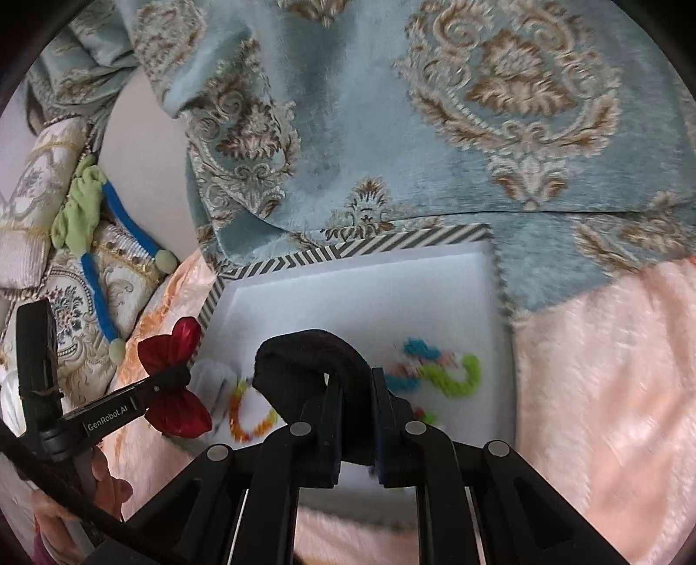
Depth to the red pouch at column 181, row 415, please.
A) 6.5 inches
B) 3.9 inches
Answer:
A
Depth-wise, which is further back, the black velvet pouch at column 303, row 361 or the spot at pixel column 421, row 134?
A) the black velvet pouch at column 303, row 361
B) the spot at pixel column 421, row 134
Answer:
B
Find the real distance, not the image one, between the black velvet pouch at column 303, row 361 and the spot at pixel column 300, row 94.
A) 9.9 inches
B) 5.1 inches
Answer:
A
